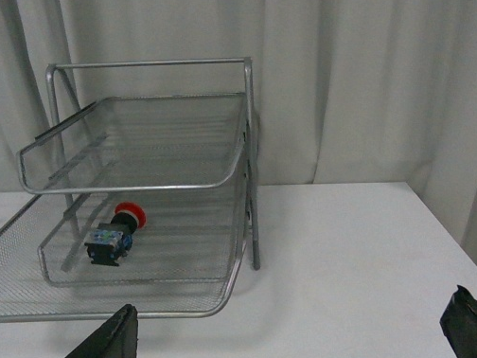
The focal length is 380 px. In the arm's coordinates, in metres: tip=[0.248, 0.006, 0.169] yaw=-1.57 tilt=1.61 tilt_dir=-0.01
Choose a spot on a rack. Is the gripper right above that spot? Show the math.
Rack: at (0, 313)
Spot straight below the gripper: below the image
Error right in the image ~ -0.242 m
Error up in the image ~ 0.190 m
Image right, in the arm's axes = (cos(yaw), sin(yaw)) = (cos(-1.57), sin(-1.57)) = (0.001, -1.000)
Image up, in the arm's axes = (-sin(yaw), cos(yaw)) = (1.000, 0.001)
Move = error right * image right + error up * image up = -0.242 * (0.001, -1.000) + 0.190 * (1.000, 0.001) = (0.190, 0.242) m
New position = tip + move = (0.248, 0.006) + (0.190, 0.242) = (0.438, 0.248) m
Distance to move = sqrt(0.190**2 + 0.242**2) = 0.308 m
Lined up (within 0.02 m)? 0.308 >= 0.02, so no
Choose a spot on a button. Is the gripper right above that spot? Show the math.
Button: at (114, 238)
Spot straight below the gripper: below the image
Error right in the image ~ -0.149 m
Error up in the image ~ 0.263 m
Image right, in the arm's axes = (cos(yaw), sin(yaw)) = (cos(-1.57), sin(-1.57)) = (0.001, -1.000)
Image up, in the arm's axes = (-sin(yaw), cos(yaw)) = (1.000, 0.001)
Move = error right * image right + error up * image up = -0.149 * (0.001, -1.000) + 0.263 * (1.000, 0.001) = (0.263, 0.149) m
New position = tip + move = (0.248, 0.006) + (0.263, 0.149) = (0.511, 0.155) m
Distance to move = sqrt(0.263**2 + 0.149**2) = 0.302 m
Lined up (within 0.02 m)? 0.302 >= 0.02, so no
